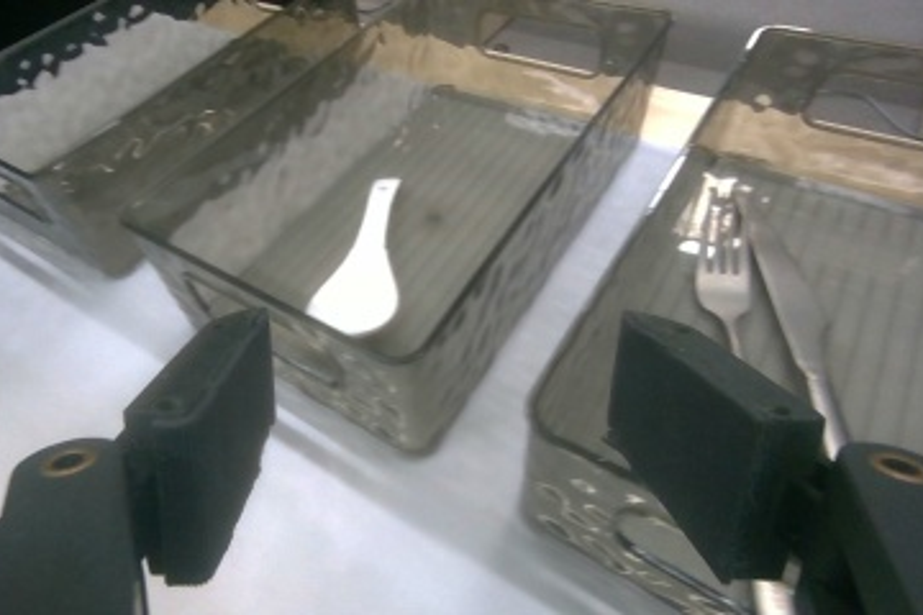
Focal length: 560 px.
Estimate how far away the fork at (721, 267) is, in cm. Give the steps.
Actual size ~ 2.4 cm
Edges: (698, 267), (749, 267)
Size in the image = 749 - 698 = 51 px
Distance = focal length * actual size / size in the image = 560 * 2.4 / 51 = 26.4 cm
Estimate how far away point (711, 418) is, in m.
0.074
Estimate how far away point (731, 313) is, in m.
0.258
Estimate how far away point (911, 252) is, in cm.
27.2
